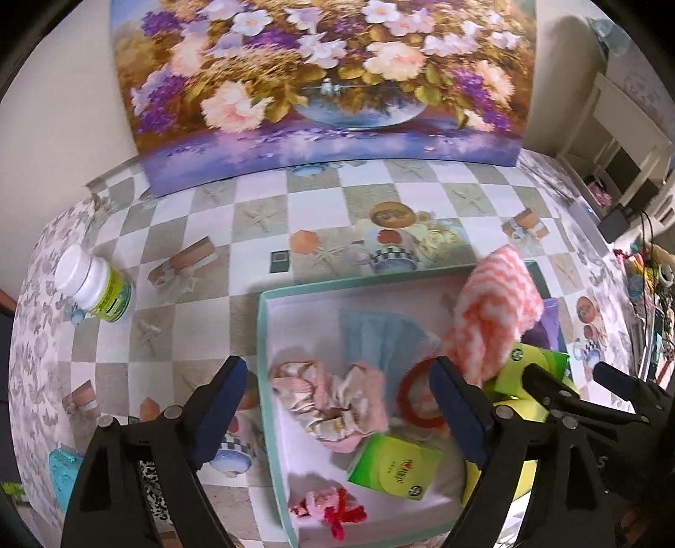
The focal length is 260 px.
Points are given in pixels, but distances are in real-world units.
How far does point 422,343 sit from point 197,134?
0.350 m

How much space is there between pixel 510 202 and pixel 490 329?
0.793 ft

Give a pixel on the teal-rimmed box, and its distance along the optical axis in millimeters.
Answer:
(263, 336), 201 millimeters

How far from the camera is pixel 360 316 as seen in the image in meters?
0.211

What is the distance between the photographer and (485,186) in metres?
0.310

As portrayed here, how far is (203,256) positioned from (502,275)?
29.8cm

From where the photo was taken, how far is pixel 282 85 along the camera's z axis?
0.754 feet

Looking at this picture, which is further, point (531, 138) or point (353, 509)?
point (531, 138)

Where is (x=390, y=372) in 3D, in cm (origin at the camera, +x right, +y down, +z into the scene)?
(4.2, 6.4, 19.0)

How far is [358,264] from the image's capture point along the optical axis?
257 millimetres

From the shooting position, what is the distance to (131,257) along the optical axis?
264mm

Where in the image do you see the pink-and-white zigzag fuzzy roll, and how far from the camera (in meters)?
(494,311), 0.167 meters

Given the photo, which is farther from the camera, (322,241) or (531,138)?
(531,138)

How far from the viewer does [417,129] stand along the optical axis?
0.292 m

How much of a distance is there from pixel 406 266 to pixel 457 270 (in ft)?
0.176

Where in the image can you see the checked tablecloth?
[190,210]

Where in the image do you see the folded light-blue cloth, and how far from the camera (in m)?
(379, 336), 0.201 m

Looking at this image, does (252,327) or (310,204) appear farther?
(310,204)

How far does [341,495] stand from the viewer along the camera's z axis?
0.510 feet

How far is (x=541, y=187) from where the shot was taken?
321mm

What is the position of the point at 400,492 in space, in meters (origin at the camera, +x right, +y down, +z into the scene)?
(0.049, 0.156, 0.148)
